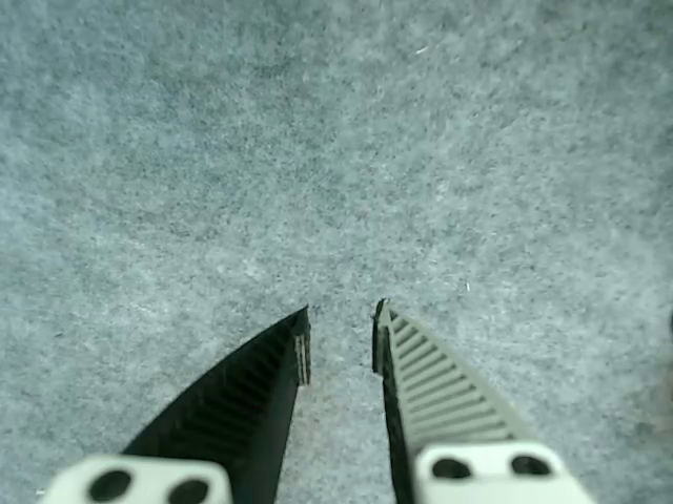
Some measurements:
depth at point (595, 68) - 0.129 m
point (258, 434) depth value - 0.086 m
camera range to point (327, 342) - 0.160 m
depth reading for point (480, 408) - 0.089 m
